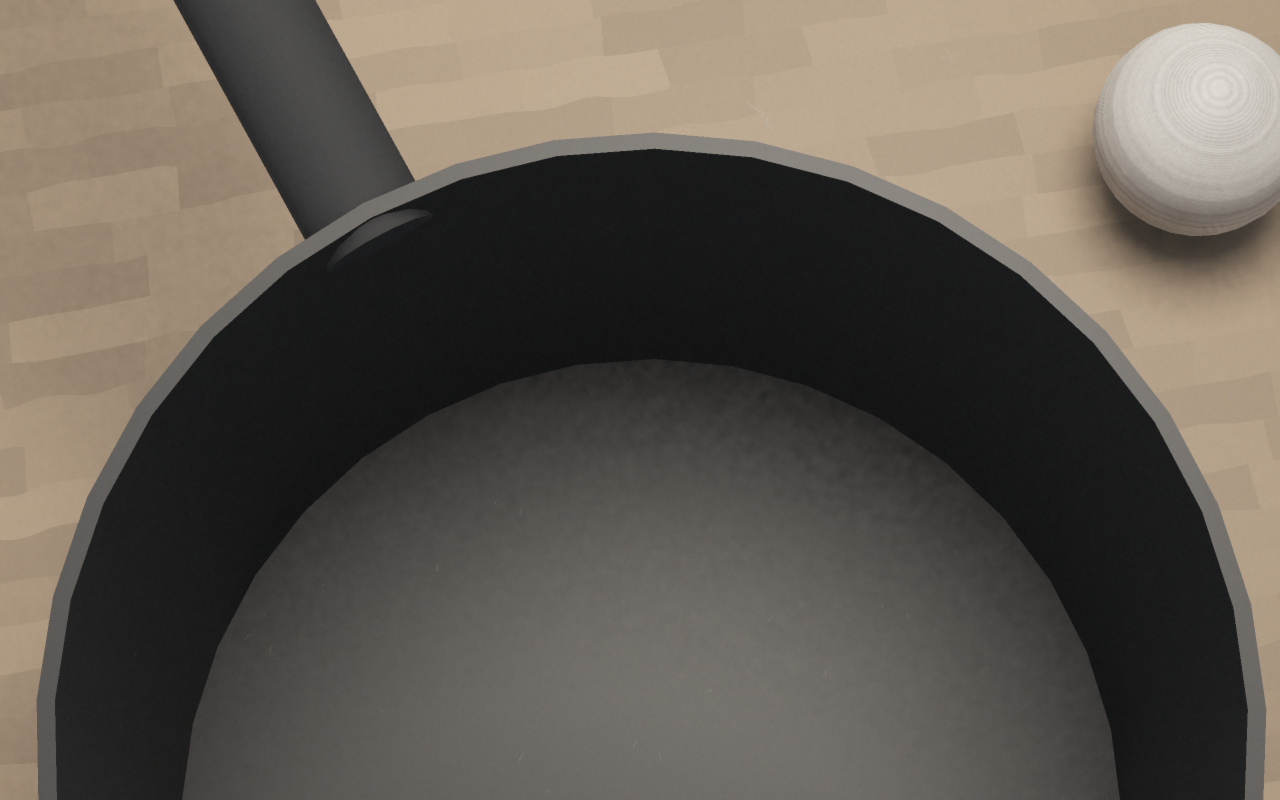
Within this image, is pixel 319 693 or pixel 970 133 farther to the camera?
pixel 970 133

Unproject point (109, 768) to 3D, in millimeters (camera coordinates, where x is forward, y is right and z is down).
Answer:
(501, -94, 65)

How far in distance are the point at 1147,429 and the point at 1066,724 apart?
0.110 m

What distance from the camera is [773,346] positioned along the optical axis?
0.576m

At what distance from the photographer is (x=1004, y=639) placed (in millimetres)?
577

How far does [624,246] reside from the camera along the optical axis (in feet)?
1.746

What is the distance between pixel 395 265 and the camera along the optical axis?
1.674 ft

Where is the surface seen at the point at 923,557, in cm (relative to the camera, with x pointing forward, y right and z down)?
(58.2, 5.8, 3.2)

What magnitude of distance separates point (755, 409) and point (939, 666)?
0.066m

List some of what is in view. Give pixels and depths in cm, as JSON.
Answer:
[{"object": "ball", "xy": [1192, 129], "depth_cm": 56.9}]

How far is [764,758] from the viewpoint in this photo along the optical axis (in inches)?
22.47

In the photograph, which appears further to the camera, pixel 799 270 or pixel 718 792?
pixel 718 792

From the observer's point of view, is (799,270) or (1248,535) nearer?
(799,270)

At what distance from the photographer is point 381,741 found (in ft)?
1.877

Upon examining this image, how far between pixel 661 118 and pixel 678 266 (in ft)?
0.265

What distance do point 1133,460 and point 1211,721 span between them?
0.047 metres

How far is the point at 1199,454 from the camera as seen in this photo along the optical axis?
1.944 feet

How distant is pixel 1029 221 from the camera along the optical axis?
608 millimetres
